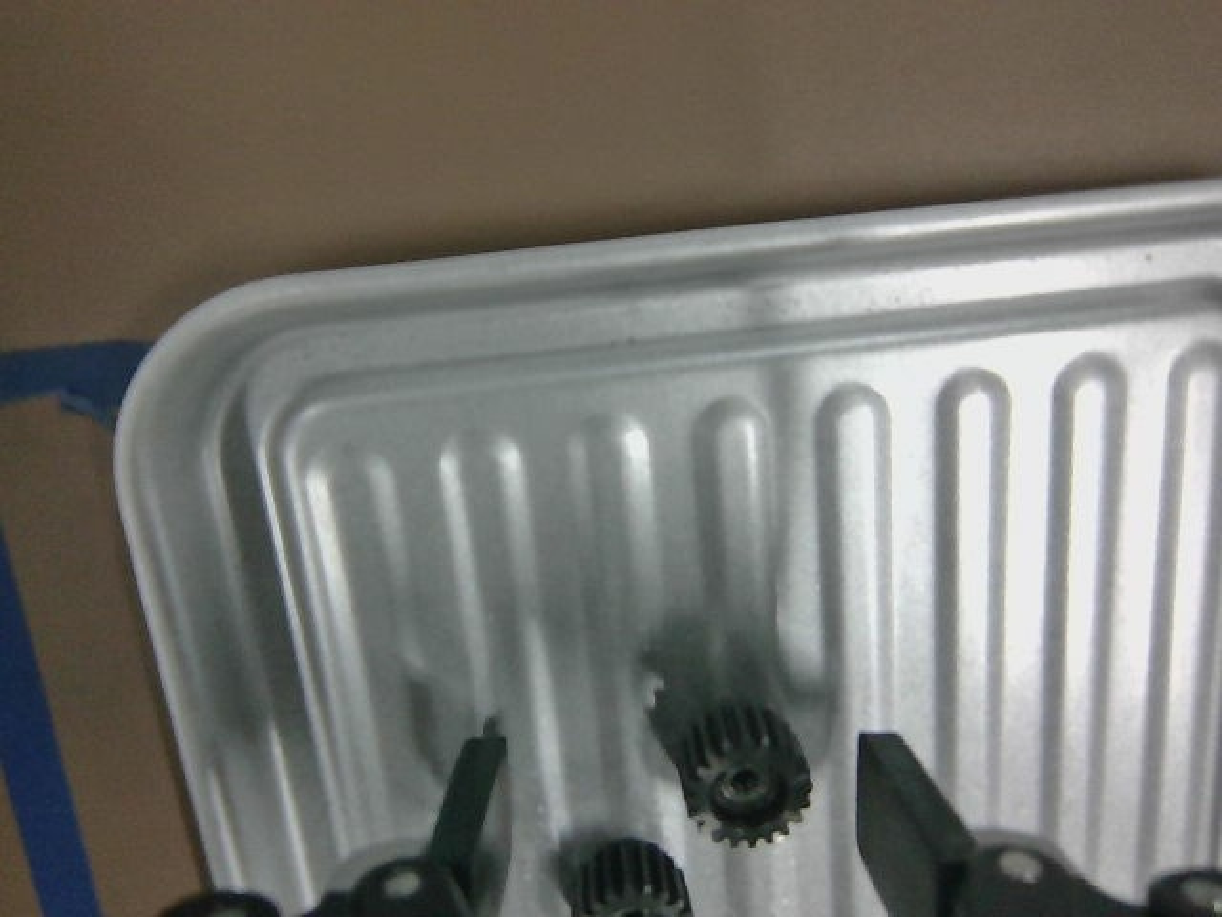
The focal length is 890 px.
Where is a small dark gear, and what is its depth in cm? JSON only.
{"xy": [745, 774], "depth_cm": 15.3}
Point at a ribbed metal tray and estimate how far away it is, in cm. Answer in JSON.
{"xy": [898, 449], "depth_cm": 15.0}
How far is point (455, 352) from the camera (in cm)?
13.8
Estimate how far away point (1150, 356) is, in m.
0.150
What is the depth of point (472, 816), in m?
0.123
